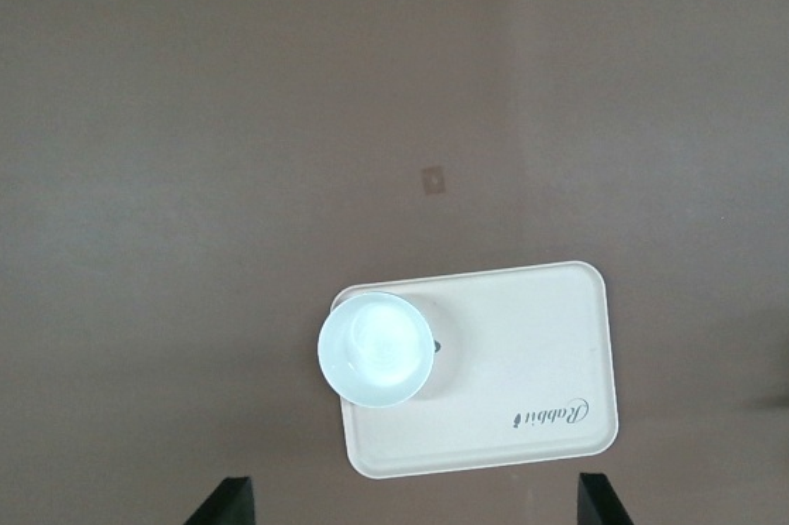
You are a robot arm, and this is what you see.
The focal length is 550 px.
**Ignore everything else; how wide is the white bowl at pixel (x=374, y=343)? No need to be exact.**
119 mm

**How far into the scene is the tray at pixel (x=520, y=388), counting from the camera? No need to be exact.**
616 mm

